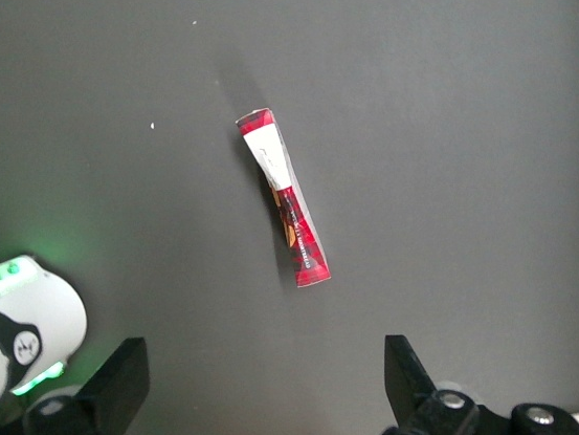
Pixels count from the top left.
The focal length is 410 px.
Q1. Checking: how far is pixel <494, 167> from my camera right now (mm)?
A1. 550 millimeters

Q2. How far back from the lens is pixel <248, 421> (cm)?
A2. 63.3 centimeters

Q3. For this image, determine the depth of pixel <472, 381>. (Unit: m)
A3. 0.603 meters

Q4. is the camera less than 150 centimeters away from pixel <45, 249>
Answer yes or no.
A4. yes

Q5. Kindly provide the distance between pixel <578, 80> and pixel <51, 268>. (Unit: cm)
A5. 78.6 centimeters

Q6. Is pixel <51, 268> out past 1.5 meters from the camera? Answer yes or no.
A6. no

